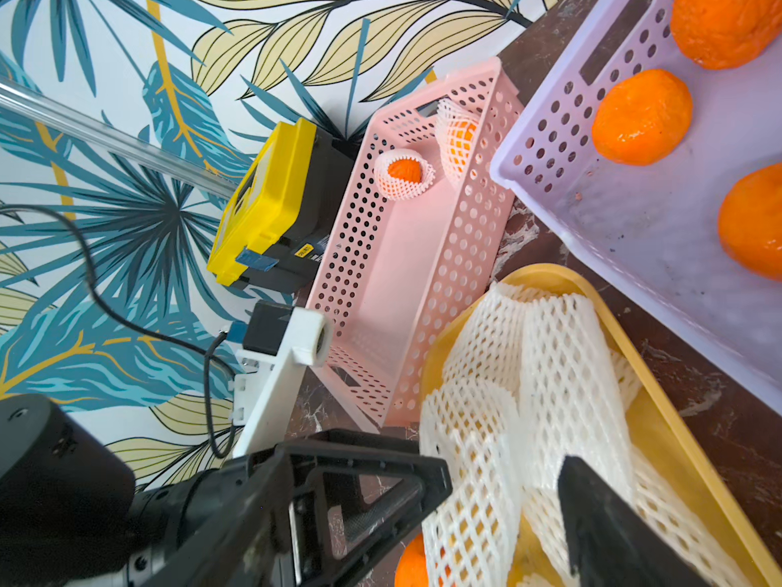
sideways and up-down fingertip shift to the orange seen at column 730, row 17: Right by 7 in / up by 5 in.
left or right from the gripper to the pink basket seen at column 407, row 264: Left.
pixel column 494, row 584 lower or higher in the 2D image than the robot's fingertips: Lower.
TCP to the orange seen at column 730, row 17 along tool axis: 7 in.
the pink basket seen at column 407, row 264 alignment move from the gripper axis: Left by 1 in / down by 4 in.
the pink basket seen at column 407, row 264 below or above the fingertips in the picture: Above.
